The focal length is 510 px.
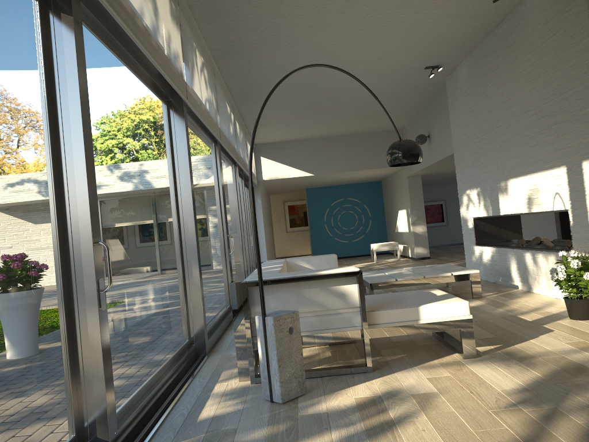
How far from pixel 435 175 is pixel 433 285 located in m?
5.93

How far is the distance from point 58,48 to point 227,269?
3.92 meters

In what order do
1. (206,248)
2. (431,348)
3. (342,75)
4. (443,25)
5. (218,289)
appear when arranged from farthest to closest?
(342,75), (443,25), (218,289), (206,248), (431,348)

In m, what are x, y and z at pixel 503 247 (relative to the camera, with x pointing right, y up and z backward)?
(2.60, -0.41, -6.34)

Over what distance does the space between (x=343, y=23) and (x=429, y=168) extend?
570 centimetres

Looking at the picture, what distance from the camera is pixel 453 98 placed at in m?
7.61

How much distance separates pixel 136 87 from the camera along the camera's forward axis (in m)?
3.33

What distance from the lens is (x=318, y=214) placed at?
15255mm

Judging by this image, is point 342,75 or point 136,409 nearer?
point 136,409

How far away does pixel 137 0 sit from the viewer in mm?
2983

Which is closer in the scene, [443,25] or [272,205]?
[443,25]

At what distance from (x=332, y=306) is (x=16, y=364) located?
6.36ft

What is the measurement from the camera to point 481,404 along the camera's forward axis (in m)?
2.48

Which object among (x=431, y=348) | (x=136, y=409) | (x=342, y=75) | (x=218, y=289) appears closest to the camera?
(x=136, y=409)

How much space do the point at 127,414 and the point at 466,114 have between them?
241 inches

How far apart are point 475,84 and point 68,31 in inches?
222

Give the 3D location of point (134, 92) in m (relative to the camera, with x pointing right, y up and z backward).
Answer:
(-1.03, 0.78, -3.28)

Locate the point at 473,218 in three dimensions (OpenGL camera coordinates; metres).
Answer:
(2.57, -0.07, -7.31)

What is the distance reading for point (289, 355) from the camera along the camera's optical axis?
9.33 feet

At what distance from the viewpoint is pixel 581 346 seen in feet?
10.9

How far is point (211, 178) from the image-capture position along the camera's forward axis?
5.56 m

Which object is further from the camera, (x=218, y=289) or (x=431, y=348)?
(x=218, y=289)

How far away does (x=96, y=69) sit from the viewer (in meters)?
2.65
